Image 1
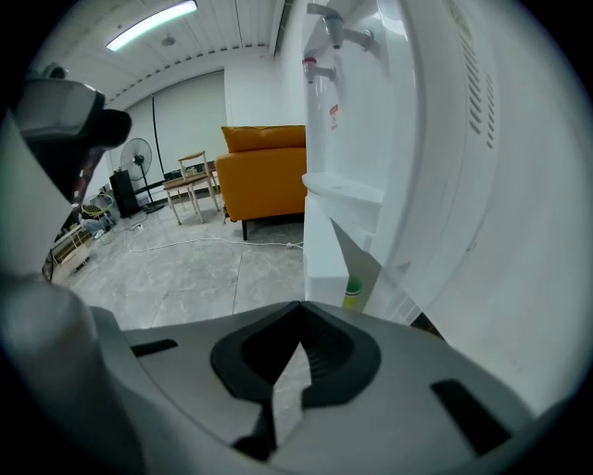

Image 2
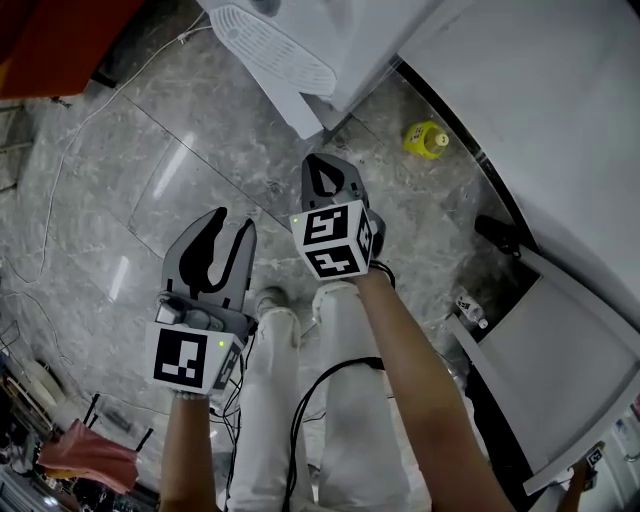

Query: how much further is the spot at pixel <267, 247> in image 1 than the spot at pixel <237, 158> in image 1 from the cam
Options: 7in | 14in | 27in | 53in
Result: 7in
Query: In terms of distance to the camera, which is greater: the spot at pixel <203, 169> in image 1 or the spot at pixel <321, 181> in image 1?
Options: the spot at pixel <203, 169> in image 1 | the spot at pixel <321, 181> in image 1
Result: the spot at pixel <203, 169> in image 1
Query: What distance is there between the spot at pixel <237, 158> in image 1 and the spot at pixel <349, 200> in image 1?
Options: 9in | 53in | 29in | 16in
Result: 29in
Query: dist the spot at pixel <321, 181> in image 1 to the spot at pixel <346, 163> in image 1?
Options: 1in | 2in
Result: 2in
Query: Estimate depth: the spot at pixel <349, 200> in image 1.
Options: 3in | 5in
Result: 5in
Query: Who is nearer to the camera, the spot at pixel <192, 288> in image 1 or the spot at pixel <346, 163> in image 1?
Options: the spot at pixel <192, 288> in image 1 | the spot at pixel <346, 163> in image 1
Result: the spot at pixel <346, 163> in image 1
